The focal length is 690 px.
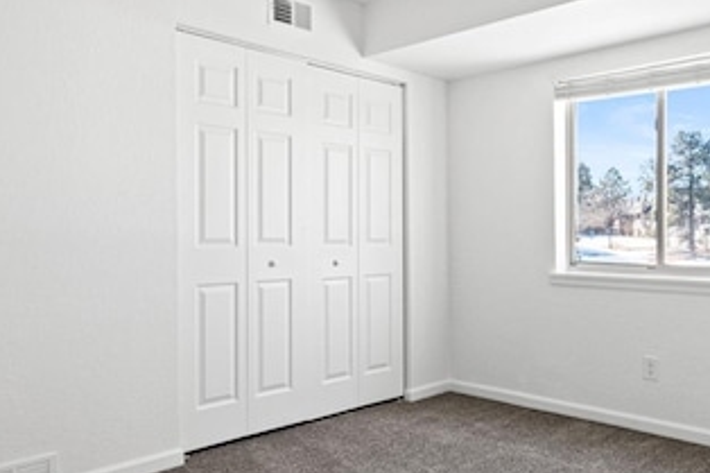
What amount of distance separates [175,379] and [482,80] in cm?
274

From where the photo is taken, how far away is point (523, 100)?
173 inches

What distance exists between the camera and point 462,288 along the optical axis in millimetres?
4812

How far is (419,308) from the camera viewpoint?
473 centimetres

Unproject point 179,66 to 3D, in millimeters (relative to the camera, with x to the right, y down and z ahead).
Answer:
(-856, -855, 3588)

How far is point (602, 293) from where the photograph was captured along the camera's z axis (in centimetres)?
396

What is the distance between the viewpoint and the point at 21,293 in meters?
3.05

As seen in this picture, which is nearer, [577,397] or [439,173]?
[577,397]

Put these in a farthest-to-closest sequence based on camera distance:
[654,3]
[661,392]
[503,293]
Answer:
1. [503,293]
2. [661,392]
3. [654,3]

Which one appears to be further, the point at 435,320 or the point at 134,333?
the point at 435,320

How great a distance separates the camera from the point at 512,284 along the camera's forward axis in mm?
4474

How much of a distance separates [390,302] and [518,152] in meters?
1.31

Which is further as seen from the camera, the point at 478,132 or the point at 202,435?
the point at 478,132

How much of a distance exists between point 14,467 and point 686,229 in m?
3.44

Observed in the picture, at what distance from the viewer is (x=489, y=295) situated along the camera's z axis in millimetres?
4626

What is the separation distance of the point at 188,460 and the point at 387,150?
2.22 metres

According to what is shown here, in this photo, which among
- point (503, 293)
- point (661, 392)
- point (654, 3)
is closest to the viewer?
point (654, 3)

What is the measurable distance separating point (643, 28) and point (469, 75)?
1.43m

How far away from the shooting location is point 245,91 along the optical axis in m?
3.83

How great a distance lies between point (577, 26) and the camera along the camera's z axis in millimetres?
3466

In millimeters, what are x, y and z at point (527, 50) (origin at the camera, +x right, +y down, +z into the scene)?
(1053, -1116, 4012)

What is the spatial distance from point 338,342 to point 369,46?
185 centimetres

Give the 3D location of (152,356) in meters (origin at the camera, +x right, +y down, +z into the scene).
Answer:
(-0.94, 0.57, 3.45)
